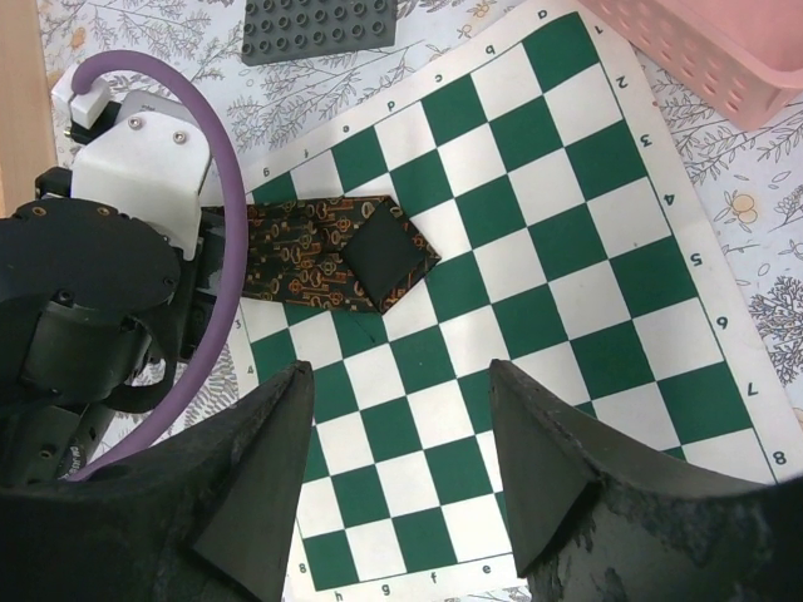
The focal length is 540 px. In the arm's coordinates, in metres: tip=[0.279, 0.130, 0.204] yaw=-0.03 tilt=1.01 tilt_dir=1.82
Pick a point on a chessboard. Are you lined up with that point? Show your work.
Chessboard: pixel (513, 143)
Where the gripper would land if lowered straight down: (533, 359)
Gap right in the image ≈ -0.009 m
Gap up in the image ≈ 0.135 m
Image right, in the arm's axes = (cos(yaw), sin(yaw)) = (cos(-0.03), sin(-0.03)) = (1.000, -0.030)
Image up, in the arm's axes = (-sin(yaw), cos(yaw)) = (0.030, 1.000)
Move = gap right × image right + gap up × image up = -0.009 × (1.000, -0.030) + 0.135 × (0.030, 1.000) = (-0.005, 0.135) m
New position = tip + move = (0.279, 0.130) + (-0.005, 0.135) = (0.274, 0.265) m
Length of the move = √((-0.005)² + 0.135²) = 0.135 m
Lined up (within 0.02 m)? 0.135 ≥ 0.02, so no
